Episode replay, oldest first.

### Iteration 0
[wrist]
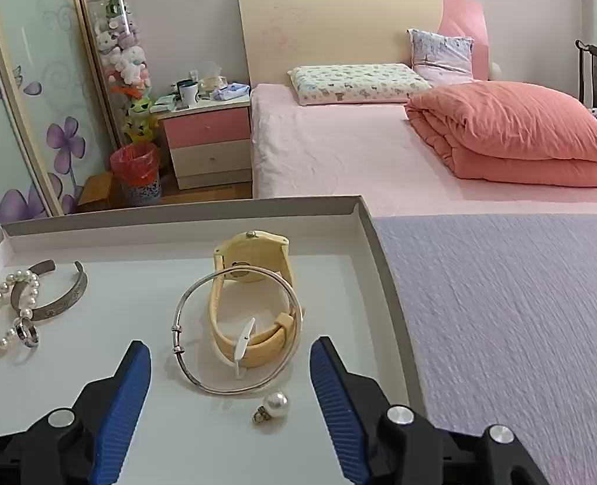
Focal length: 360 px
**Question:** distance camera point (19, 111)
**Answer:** ~103.3 cm.


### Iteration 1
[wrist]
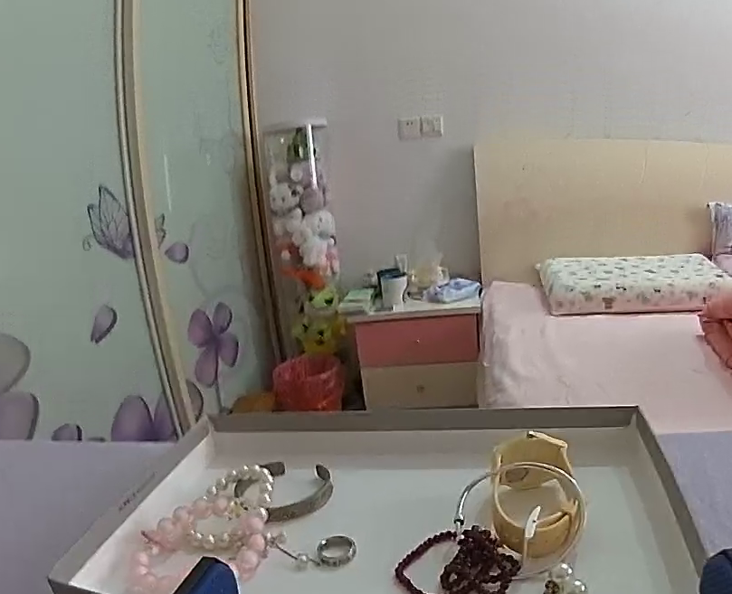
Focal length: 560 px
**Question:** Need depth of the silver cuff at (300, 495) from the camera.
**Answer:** ~35.3 cm.

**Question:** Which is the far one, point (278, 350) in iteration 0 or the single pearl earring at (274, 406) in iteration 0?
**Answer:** Point (278, 350) in iteration 0.

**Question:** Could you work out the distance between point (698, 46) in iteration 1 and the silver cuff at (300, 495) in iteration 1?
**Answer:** ~238.7 cm.

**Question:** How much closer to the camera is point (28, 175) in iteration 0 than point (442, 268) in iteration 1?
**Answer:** 98.6 cm.

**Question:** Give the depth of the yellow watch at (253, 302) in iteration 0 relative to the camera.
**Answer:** ~22.3 cm.

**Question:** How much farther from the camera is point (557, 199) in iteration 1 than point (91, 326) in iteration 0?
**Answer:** 184.6 cm.

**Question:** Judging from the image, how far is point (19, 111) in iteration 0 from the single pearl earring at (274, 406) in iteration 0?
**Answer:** ~150.1 cm.

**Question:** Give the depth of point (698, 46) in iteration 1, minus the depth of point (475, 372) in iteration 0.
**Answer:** 169.1 cm.

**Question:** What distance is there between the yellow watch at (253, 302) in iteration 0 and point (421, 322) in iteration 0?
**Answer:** ~10.6 cm.

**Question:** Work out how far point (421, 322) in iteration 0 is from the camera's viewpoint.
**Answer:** ~21.0 cm.

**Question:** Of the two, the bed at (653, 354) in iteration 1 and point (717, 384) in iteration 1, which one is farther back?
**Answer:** The bed at (653, 354) in iteration 1.

